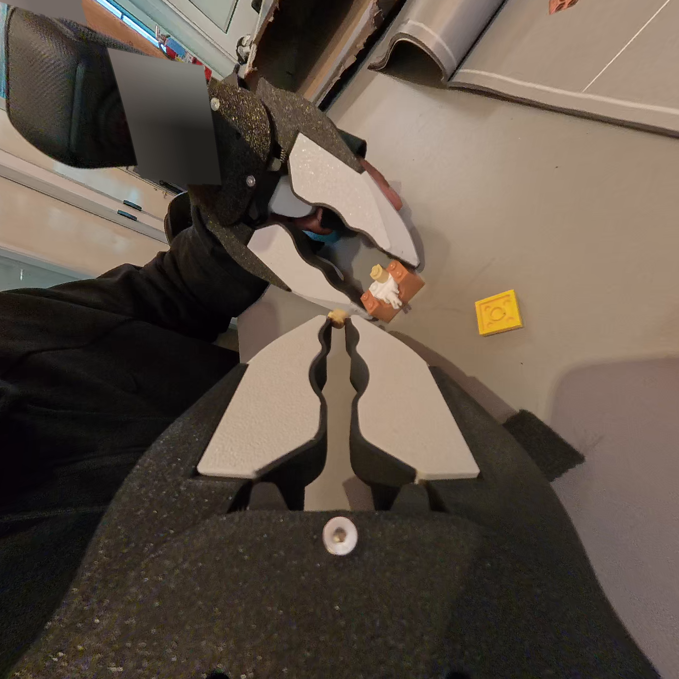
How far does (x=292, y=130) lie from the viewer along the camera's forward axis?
0.495 feet

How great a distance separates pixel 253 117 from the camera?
0.151 m

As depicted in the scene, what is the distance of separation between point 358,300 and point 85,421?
0.799ft

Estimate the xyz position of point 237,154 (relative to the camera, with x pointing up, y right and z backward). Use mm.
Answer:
(105, -58, -161)

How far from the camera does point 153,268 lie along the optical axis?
1.235ft

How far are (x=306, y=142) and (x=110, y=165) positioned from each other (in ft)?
0.297

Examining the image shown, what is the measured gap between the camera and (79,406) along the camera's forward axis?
9.38 inches

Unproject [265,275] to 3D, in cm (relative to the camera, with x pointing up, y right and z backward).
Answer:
(4.2, -4.8, -18.5)

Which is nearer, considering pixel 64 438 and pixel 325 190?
pixel 325 190

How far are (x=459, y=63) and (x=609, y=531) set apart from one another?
0.246 metres

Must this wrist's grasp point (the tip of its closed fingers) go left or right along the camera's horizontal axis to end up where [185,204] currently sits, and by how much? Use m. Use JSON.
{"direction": "left", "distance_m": 0.275}

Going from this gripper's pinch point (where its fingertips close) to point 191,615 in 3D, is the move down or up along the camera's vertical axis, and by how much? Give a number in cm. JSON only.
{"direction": "down", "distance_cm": 4.9}

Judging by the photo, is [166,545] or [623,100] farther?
[623,100]

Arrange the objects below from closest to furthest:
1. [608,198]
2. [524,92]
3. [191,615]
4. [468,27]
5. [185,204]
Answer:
1. [191,615]
2. [608,198]
3. [524,92]
4. [468,27]
5. [185,204]

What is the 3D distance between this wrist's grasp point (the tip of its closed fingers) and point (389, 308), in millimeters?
38

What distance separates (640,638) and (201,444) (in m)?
0.126

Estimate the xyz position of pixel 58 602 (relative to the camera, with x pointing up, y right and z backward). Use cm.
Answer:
(-15.3, -16.4, -16.6)

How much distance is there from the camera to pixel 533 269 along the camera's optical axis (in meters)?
0.120

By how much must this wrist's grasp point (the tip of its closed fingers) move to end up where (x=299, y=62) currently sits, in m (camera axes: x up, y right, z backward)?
(0.455, -0.067, -0.334)

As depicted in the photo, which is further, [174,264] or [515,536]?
[174,264]

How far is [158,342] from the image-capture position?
321 millimetres

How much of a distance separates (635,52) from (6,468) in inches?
15.83

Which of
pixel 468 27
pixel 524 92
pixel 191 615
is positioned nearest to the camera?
pixel 191 615

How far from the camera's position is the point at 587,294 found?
0.104 m

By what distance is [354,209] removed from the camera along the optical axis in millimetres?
153

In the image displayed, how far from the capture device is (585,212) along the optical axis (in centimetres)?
11.0

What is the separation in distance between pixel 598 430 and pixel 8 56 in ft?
0.738
